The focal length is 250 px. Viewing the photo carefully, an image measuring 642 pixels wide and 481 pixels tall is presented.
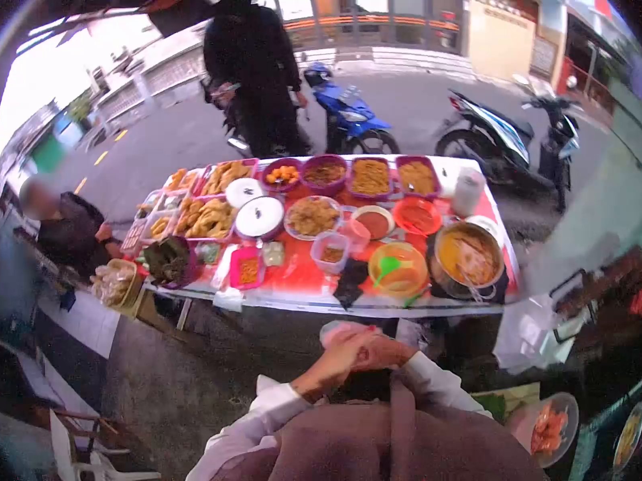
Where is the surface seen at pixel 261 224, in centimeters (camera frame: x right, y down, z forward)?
(-23.5, -6.6, 96.1)

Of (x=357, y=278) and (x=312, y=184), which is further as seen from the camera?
(x=312, y=184)

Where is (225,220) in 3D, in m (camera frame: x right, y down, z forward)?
(-0.430, -0.092, 1.049)

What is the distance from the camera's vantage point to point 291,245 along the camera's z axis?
964 mm

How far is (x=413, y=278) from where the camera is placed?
0.802 m

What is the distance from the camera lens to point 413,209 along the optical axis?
94.2cm

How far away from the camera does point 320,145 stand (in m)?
1.751

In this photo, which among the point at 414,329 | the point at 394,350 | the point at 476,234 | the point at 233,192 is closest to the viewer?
the point at 394,350

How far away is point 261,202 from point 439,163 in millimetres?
857

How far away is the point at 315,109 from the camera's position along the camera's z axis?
1476mm

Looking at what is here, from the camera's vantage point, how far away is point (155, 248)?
0.849 meters

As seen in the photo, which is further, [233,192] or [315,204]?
[233,192]

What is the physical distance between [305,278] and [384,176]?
0.584 meters

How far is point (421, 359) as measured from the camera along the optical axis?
408mm

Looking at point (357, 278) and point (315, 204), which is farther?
point (315, 204)

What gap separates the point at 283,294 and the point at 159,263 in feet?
1.750

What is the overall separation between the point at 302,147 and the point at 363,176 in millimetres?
807

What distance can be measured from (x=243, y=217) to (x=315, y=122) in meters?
0.973

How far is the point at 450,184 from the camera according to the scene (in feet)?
3.294

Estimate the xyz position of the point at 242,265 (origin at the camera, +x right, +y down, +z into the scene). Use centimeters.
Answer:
(-30.3, 9.5, 92.3)

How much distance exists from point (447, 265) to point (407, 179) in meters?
0.440

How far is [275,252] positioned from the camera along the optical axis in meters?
0.943

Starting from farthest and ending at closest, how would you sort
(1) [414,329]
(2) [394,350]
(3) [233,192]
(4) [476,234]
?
(1) [414,329]
(3) [233,192]
(4) [476,234]
(2) [394,350]
